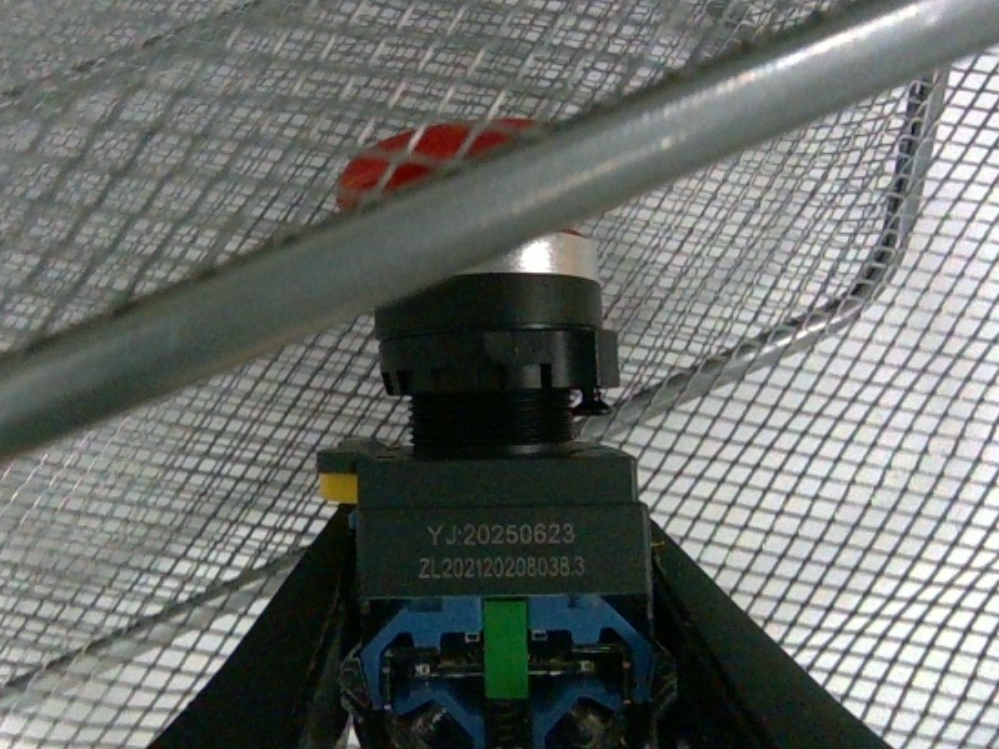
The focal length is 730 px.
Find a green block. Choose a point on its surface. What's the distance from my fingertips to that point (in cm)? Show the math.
Where the fingertips would meet: pixel (481, 508), depth: about 10.2 cm
Green block: pixel (504, 617), depth: about 7.6 cm
Forward = object depth - fingertip depth = 7.6 - 10.2 = -2.6 cm
Right of the fingertips: about 0.0 cm
Down from the fingertips: about 0.6 cm
Distance = sqrt(forward^2 + right^2 + down^2) = sqrt((-2.6)^2 + 0.0^2 + 0.6^2) = 2.7 cm
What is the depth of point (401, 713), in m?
0.08
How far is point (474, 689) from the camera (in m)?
0.08
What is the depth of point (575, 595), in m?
0.08
